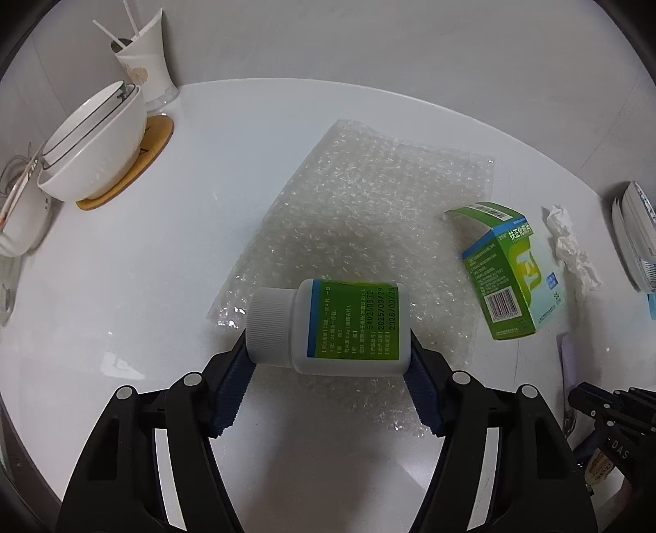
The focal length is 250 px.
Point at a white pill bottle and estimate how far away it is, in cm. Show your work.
Location: (324, 328)
Edges: (246, 323), (410, 331)
Size in the image = √((410 - 246)² + (331 - 323)²) = 164 px
True size ≈ 6.5 cm
Distance = focal length · true size / size in the image = 250 · 6.5 / 164 = 9.9 cm
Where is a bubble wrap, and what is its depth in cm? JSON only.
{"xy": [361, 210], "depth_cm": 19.9}
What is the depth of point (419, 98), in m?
0.281
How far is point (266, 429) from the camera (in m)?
0.134
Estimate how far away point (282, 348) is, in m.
0.095
